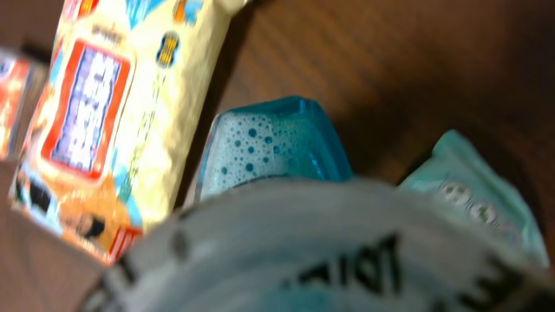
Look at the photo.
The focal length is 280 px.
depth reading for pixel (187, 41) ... 161 mm
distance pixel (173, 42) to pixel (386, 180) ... 153 mm
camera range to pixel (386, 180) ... 177 mm
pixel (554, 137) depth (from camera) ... 158 mm
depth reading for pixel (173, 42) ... 162 mm
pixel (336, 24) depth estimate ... 177 mm
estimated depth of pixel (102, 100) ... 174 mm
